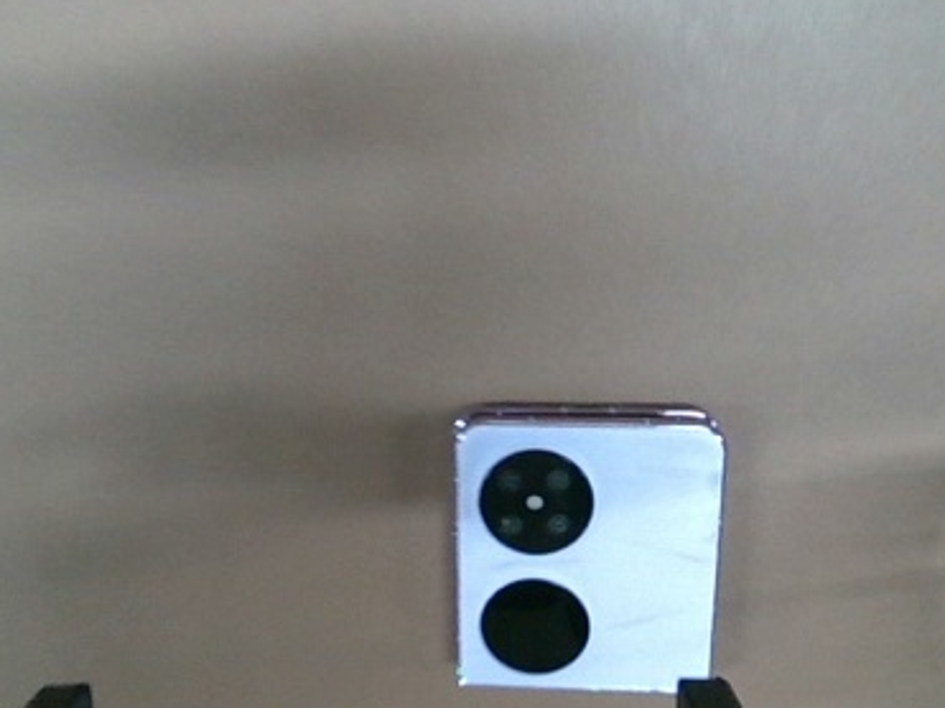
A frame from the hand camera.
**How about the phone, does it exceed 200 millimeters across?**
No

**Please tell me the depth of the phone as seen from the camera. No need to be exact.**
279 millimeters

